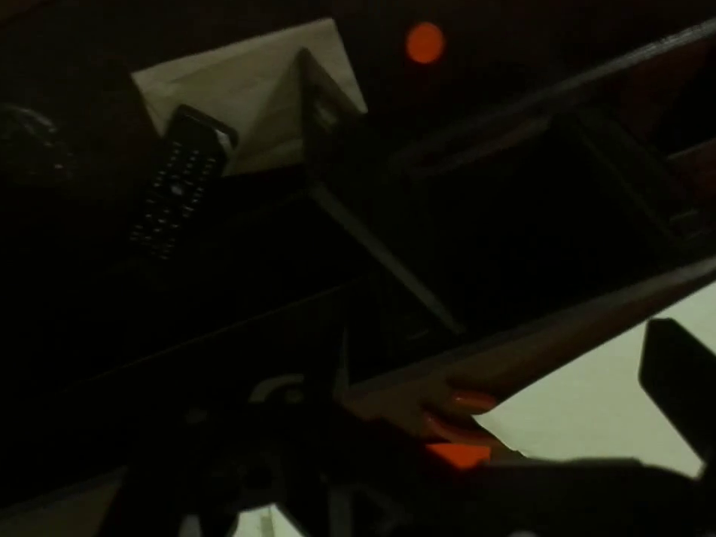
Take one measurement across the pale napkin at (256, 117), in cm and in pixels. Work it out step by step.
True size ≈ 11.4 cm
Edges: (236, 43), (271, 168)
Apparent size = √((271 - 236)² + (168 - 43)²) = 130 px
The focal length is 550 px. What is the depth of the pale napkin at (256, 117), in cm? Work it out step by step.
Depth = focal length · true size / apparent size = 550 · 11.4 / 130 = 48.2 cm
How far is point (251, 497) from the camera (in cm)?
11.4
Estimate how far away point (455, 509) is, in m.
0.08
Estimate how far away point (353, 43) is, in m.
0.47
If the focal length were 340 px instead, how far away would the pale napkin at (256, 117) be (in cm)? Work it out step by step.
Depth = focal length · true size / apparent size = 340 · 11.4 / 130 = 29.8 cm
